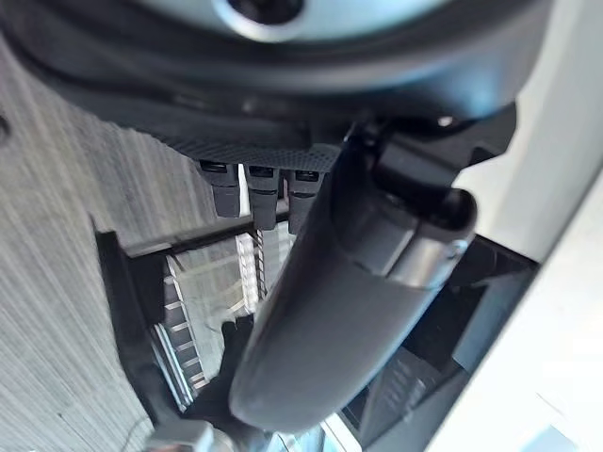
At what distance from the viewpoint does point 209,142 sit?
66 mm

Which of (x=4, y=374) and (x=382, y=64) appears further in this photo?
(x=4, y=374)

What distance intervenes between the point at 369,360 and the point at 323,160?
2.05 inches

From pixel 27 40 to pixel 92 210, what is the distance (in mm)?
813

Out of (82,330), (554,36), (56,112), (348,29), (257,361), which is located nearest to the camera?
(348,29)

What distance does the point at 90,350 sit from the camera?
34.09 inches

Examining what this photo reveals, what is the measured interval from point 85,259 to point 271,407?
0.879 m

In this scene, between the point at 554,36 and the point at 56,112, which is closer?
the point at 554,36

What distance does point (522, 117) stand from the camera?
8.46 inches

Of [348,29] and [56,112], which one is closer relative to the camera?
[348,29]

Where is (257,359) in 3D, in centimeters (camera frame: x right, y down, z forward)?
(-1.4, 3.0, 7.0)

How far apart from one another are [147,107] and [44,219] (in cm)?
82.9

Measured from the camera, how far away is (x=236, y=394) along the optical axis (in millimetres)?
81

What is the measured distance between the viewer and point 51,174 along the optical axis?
2.014ft

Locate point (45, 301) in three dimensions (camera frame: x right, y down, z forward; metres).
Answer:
(-0.687, 0.167, 0.731)

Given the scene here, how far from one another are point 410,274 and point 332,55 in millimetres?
39

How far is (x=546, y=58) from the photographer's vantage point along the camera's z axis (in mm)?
188

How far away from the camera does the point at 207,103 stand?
0.163ft

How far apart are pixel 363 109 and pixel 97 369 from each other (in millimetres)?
1194

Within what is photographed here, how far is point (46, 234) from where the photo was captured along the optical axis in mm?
662

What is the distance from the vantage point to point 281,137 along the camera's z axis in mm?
58

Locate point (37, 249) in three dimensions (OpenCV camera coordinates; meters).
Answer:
(-0.644, 0.029, 0.664)

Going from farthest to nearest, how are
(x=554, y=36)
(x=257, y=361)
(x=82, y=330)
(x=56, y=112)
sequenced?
(x=82, y=330) > (x=56, y=112) > (x=554, y=36) > (x=257, y=361)
